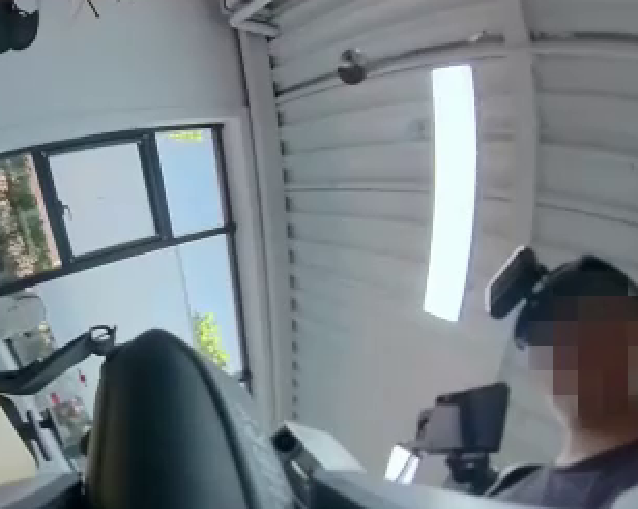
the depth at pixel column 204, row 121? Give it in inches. Roughly 93.0 inches
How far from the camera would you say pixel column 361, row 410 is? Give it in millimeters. Roughly 2751 millimeters
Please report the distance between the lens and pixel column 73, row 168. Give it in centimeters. Roughly 179.7 centimeters
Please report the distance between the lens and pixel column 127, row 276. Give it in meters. Roughly 2.171 meters
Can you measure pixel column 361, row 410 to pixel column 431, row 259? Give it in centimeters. Roughly 171.2 centimeters
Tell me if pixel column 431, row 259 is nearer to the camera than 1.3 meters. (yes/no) No
